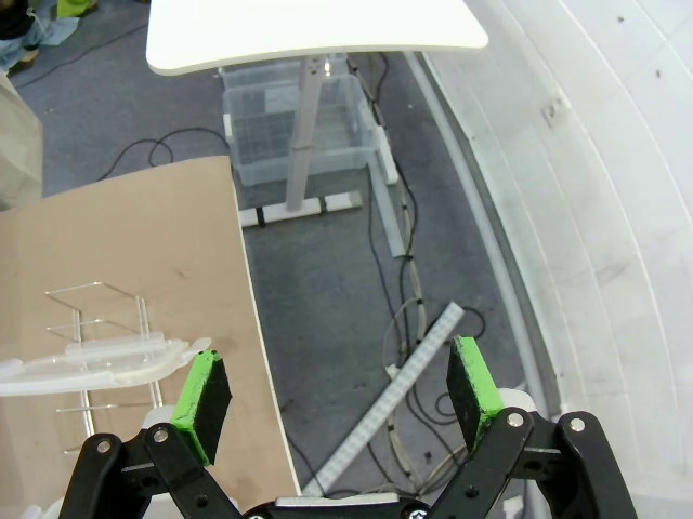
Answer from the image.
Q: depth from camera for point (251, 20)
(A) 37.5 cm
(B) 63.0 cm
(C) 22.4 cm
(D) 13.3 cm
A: B
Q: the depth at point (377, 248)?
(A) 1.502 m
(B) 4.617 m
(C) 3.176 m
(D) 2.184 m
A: A
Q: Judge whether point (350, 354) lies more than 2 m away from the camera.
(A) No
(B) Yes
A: A
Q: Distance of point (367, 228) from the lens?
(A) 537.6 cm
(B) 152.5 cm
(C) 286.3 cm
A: B
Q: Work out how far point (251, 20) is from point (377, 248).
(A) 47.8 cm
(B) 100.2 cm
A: B
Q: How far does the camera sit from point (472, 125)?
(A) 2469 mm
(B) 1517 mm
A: B
